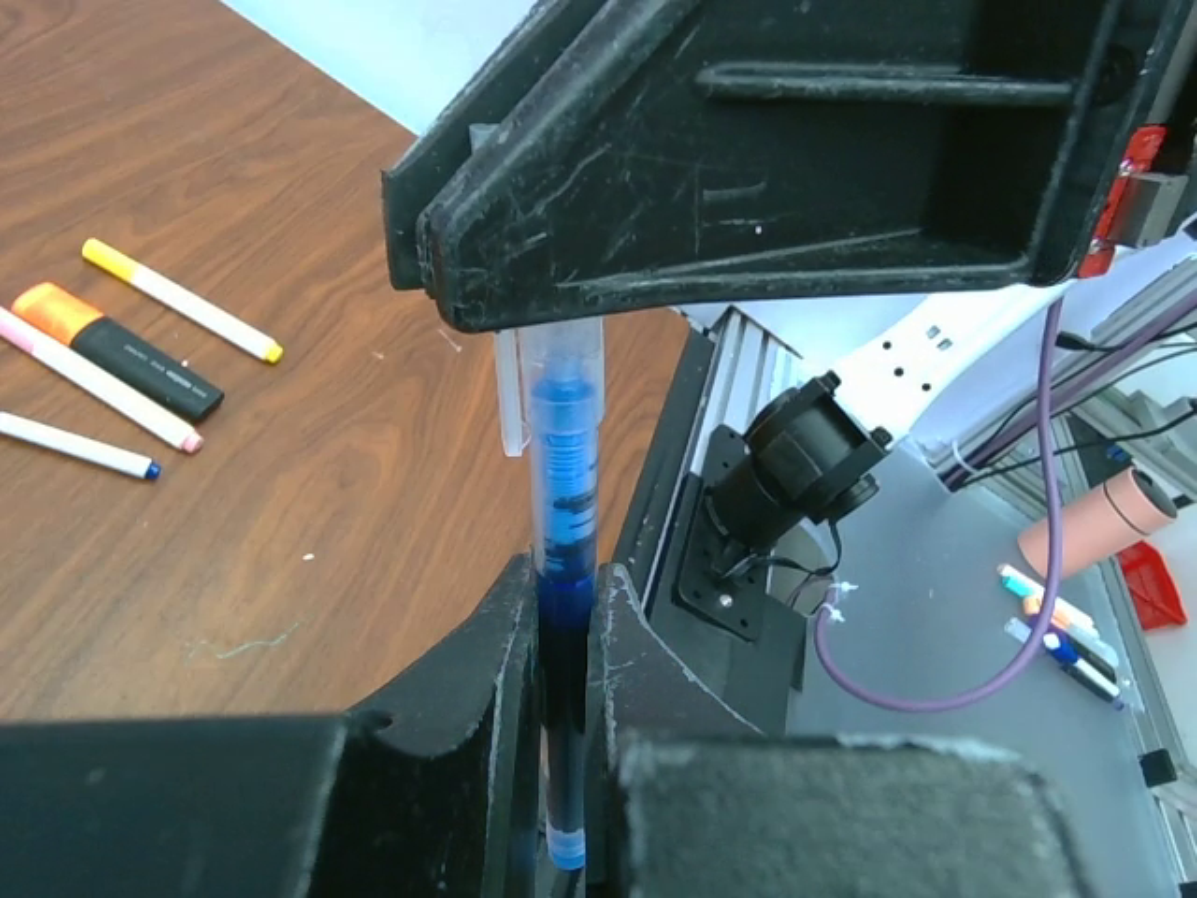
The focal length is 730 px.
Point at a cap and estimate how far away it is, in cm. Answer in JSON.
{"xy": [47, 307], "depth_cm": 37.9}
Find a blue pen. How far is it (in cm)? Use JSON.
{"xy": [558, 354], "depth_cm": 9.6}
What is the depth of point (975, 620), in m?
0.67
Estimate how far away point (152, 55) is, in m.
0.56
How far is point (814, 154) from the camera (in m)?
0.09
